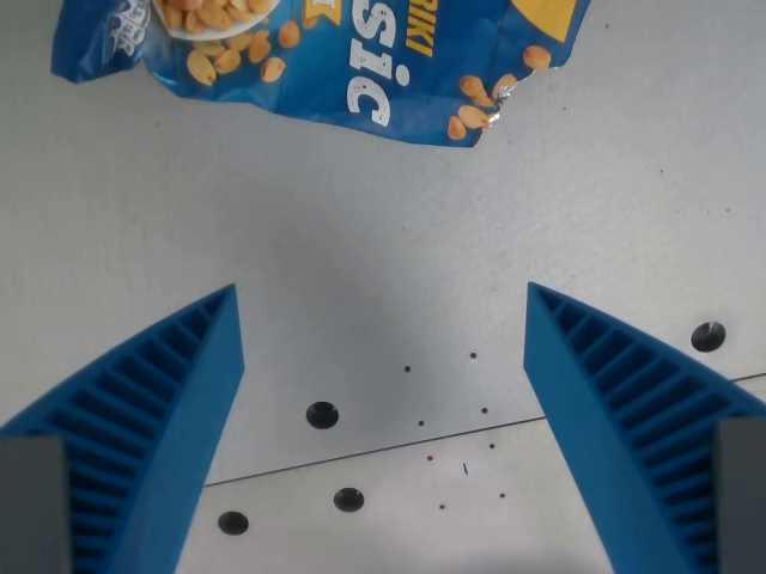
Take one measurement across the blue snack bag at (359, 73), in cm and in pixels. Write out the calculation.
True size ≈ 18.9 cm
Edge pixels: (54, 73), (530, 73)
Size in the image = 530 − 54 = 476 px
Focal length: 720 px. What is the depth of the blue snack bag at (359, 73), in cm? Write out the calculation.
Depth = focal length × true size / size in the image = 720 × 18.9 / 476 = 28.6 cm
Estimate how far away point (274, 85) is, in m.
0.316
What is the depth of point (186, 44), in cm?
31.1
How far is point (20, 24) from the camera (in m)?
0.313
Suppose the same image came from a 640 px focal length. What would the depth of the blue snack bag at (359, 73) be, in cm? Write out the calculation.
Depth = focal length × true size / size in the image = 640 × 18.9 / 476 = 25.4 cm
